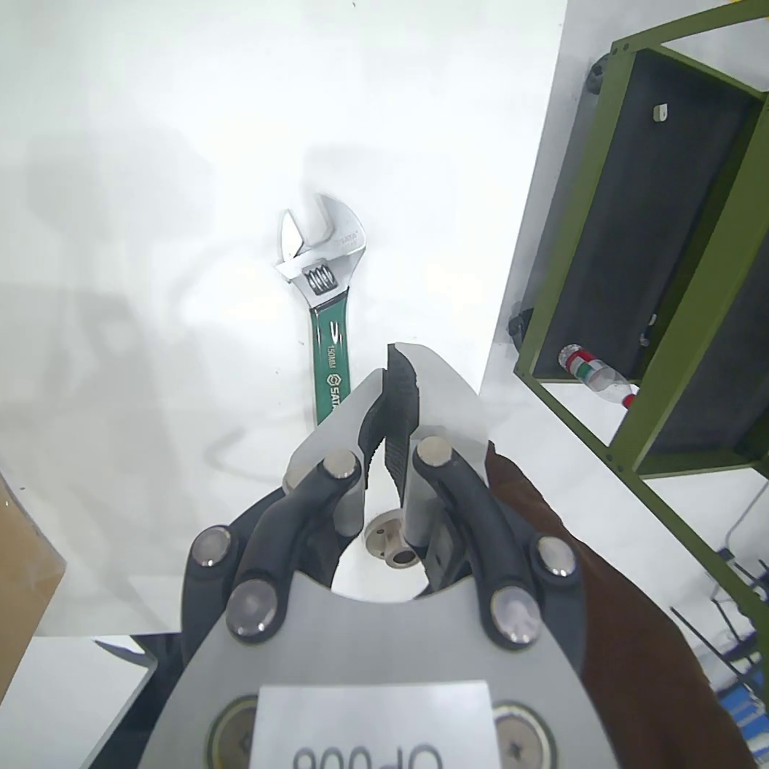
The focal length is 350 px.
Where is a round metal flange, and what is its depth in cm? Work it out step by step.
Position in the image: (384, 537)
Edges: (380, 516), (397, 569)
Apparent size = √((397 − 380)² + (569 − 516)²) = 56 px
True size ≈ 4.3 cm
Distance = focal length × true size / apparent size = 350 × 4.3 / 56 = 26.9 cm
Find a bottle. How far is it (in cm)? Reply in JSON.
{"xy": [600, 377], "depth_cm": 74.5}
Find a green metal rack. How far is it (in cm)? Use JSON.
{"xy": [723, 220], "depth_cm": 40.0}
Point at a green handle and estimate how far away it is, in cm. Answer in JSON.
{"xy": [328, 321], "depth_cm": 17.4}
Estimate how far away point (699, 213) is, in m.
0.72
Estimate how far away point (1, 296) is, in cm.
14.8
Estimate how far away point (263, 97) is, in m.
0.13
